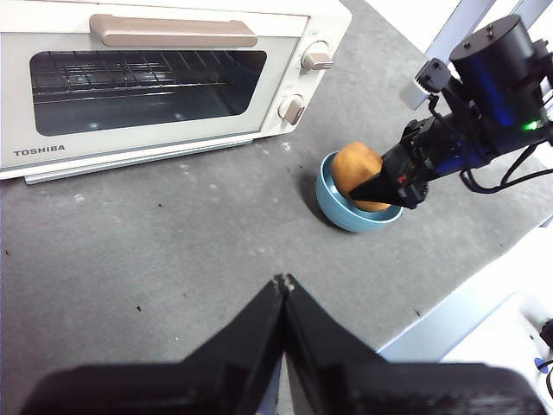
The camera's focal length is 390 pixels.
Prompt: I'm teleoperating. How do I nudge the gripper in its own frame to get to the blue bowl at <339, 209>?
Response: right: 0.067 m, then down: 0.096 m, then forward: 0.336 m

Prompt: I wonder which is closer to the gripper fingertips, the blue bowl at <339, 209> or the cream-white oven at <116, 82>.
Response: cream-white oven

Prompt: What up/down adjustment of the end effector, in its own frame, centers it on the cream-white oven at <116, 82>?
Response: up: 0.053 m

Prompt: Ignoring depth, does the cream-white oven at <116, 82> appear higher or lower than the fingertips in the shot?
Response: higher

